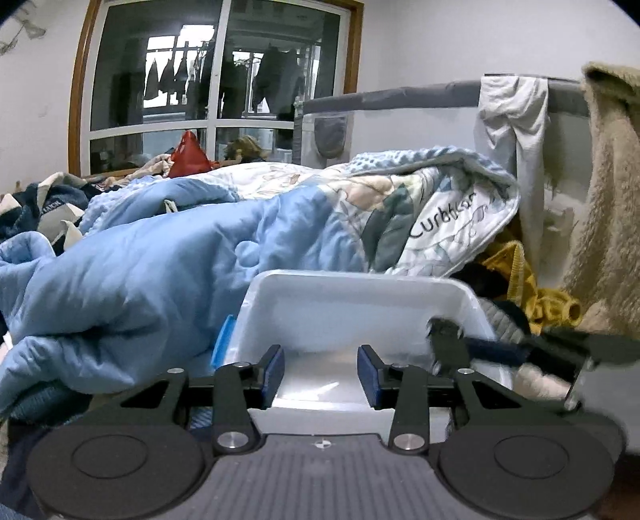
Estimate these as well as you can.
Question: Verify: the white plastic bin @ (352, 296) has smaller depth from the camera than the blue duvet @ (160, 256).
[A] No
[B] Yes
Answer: A

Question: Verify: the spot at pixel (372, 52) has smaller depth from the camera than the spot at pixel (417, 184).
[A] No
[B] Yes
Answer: A

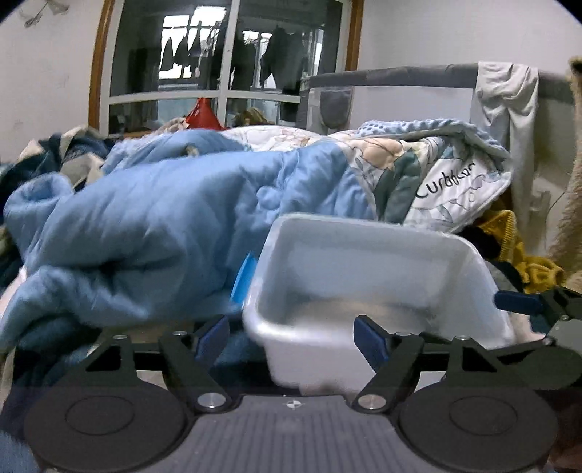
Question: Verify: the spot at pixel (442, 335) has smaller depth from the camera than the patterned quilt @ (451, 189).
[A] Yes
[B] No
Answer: A

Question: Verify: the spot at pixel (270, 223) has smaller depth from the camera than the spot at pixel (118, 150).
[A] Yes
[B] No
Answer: A

